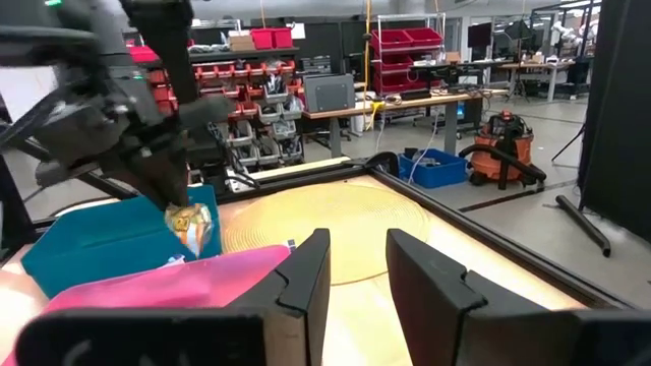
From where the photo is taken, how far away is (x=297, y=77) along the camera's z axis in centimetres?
241.9

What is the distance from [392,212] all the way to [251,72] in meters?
1.89

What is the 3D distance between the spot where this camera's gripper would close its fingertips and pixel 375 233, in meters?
0.45

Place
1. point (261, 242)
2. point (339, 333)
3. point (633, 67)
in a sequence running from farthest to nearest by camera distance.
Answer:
point (633, 67)
point (261, 242)
point (339, 333)

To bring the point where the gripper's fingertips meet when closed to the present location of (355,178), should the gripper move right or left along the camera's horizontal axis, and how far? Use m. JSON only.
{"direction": "right", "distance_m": 0.060}

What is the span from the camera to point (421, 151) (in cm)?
302.2

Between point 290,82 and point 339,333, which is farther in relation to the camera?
point 290,82

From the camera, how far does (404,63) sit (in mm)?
3297

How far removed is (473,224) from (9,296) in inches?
27.41

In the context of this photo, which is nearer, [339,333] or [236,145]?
[339,333]

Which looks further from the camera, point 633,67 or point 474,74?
point 474,74

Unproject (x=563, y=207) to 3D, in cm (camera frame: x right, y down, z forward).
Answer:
(157.9, 16.1, 217.8)

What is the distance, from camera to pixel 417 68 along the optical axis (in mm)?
3234

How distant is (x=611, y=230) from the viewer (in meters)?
1.91

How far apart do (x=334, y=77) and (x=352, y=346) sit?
2187 mm

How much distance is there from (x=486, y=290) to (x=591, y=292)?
0.41 m

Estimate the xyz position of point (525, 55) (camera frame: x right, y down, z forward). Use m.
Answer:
(2.811, -1.820, 4.612)

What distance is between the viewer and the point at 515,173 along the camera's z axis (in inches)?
100.31

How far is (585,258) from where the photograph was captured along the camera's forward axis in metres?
1.69

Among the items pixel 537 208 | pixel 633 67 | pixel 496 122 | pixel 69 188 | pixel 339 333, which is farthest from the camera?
pixel 69 188

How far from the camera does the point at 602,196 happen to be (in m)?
2.01

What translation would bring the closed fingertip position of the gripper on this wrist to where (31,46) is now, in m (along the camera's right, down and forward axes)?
(-0.214, -0.113, 0.115)

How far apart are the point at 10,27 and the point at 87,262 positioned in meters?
0.34

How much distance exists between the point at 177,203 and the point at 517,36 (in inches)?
213.58

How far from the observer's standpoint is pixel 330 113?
7.604ft

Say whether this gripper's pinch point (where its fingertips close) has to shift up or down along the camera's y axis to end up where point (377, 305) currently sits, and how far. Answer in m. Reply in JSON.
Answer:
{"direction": "down", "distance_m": 0.129}

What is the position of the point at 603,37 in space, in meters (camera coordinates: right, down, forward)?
(1.605, -0.851, 1.888)
